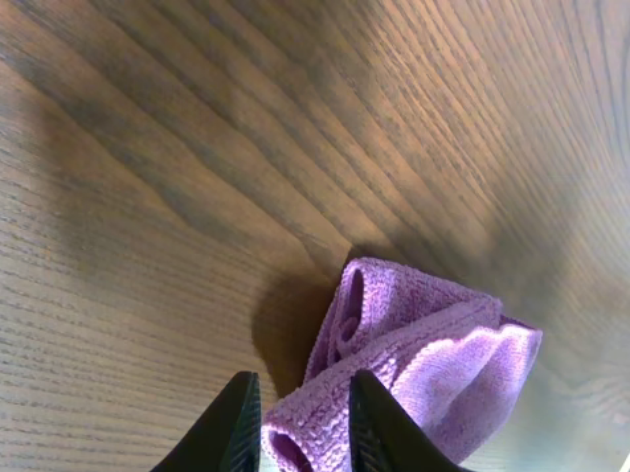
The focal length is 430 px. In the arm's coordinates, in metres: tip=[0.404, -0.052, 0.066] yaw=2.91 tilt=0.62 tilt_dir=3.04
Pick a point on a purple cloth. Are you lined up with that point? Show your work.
Purple cloth: pixel (413, 328)
Spot straight below the gripper: (171, 269)
Offset right in the image: about 0.084 m
Offset up in the image: about -0.034 m
Image right, in the arm's axes = (cos(yaw), sin(yaw)) = (cos(2.91), sin(2.91)) = (-0.973, 0.230)
Image up, in the arm's axes = (-sin(yaw), cos(yaw)) = (-0.230, -0.973)
Move = offset right * image right + offset up * image up = 0.084 * (-0.973, 0.230) + (-0.034) * (-0.230, -0.973) = (-0.074, 0.052) m
Target = tip + move = (0.404, -0.052) + (-0.074, 0.052) = (0.330, 0.000) m
Distance to move = sqrt((-0.074)^2 + 0.052^2) = 0.090 m
Lined up (within 0.02 m)? 0.090 >= 0.02, so no
